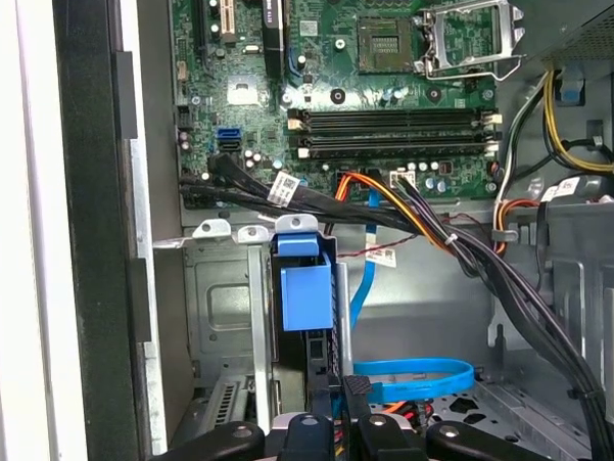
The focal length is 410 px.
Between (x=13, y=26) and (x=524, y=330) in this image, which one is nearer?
(x=524, y=330)

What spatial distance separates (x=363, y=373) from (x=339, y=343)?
0.017 meters

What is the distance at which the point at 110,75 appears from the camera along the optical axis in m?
0.145

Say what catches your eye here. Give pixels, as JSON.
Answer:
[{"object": "blue data cable", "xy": [425, 388]}]

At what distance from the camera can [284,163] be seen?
305mm

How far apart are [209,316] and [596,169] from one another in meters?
0.301

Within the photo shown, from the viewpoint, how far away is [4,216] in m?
0.310

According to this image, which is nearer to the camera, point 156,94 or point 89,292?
point 89,292

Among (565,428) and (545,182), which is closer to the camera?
(565,428)

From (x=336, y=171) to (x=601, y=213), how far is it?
0.159 metres

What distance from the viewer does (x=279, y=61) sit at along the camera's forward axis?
25.2cm

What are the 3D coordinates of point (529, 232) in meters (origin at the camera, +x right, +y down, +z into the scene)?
(0.153, 0.001, 0.276)

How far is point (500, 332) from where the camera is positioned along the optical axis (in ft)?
0.913

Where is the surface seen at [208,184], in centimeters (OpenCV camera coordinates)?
(-6.4, -3.0, 26.6)

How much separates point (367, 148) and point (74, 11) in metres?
0.194

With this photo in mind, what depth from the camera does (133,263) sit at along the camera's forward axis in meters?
0.150

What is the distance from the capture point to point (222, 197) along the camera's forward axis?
0.254 m

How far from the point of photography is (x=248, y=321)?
0.319 meters
